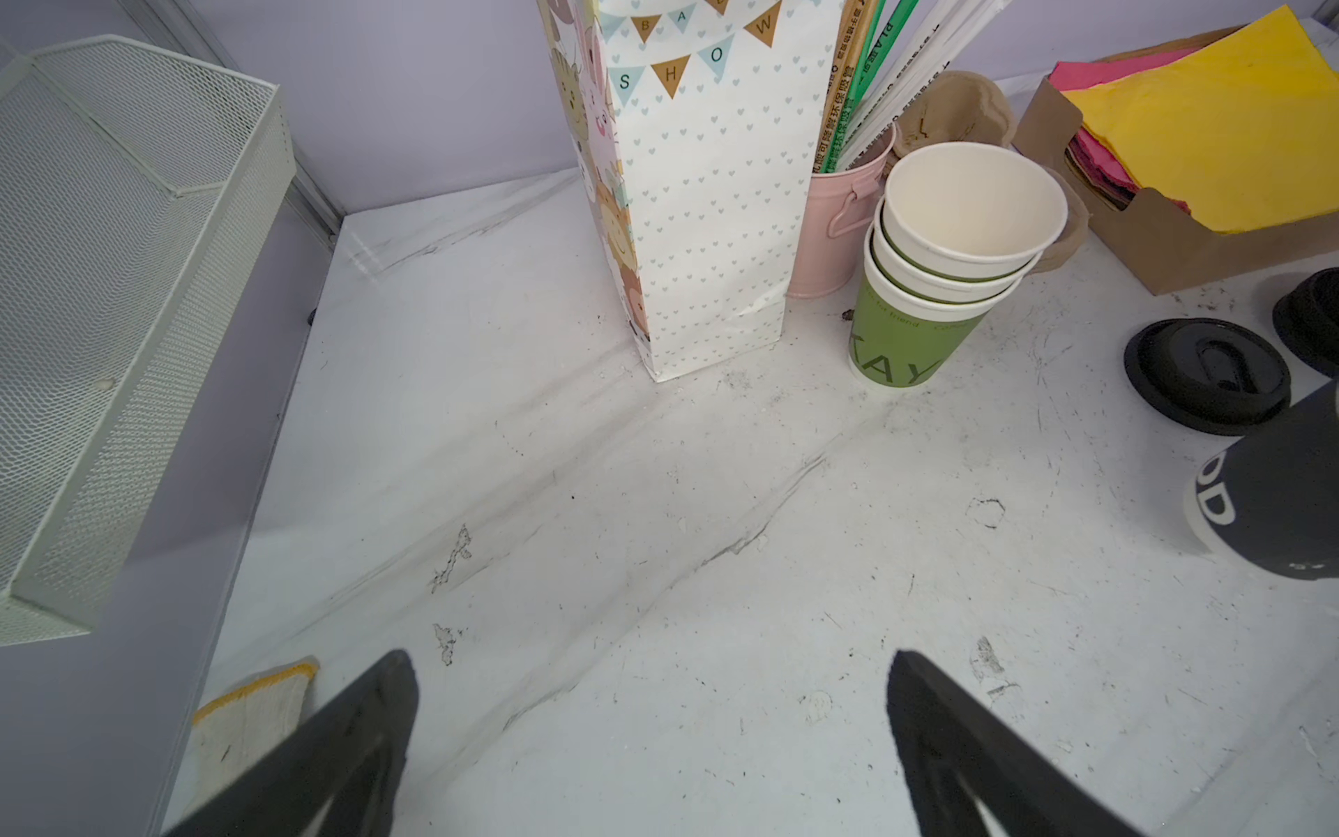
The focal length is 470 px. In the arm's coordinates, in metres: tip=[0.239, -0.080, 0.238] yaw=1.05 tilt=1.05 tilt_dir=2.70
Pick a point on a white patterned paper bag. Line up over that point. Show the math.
White patterned paper bag: at (690, 82)
Going straight down, the gripper lands at: (700, 721)
Gap right in the image ≈ 0.019 m, ignoring height (the point only appears left of the landing spot because of the viewpoint)
Gap up in the image ≈ 0.230 m
Image right, in the arm's axes = (cos(yaw), sin(yaw)) = (cos(1.05), sin(1.05)) = (0.498, 0.867)
Image up, in the arm's axes = (-sin(yaw), cos(yaw)) = (-0.867, 0.498)
Move = gap right × image right + gap up × image up = 0.019 × (0.498, 0.867) + 0.230 × (-0.867, 0.498) = (-0.190, 0.131) m
Target = tip + move = (0.239, -0.080) + (-0.190, 0.131) = (0.049, 0.051) m
Length of the move = √((-0.190)² + 0.131²) = 0.231 m
Lined up already (within 0.02 m)? 0.231 ≥ 0.02, so no
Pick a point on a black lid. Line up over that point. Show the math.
Black lid: at (1206, 370)
Going straight down, the gripper lands at: (700, 721)
Gap right in the image ≈ 0.359 m
Gap up in the image ≈ 0.186 m
Image right, in the arm's axes = (cos(yaw), sin(yaw)) = (cos(1.05), sin(1.05)) = (0.498, 0.867)
Image up, in the arm's axes = (-sin(yaw), cos(yaw)) = (-0.867, 0.498)
Move = gap right × image right + gap up × image up = 0.359 × (0.498, 0.867) + 0.186 × (-0.867, 0.498) = (0.018, 0.404) m
Target = tip + move = (0.239, -0.080) + (0.018, 0.404) = (0.257, 0.324) m
Length of the move = √(0.018² + 0.404²) = 0.404 m
Lined up already (within 0.02 m)? 0.404 ≥ 0.02, so no
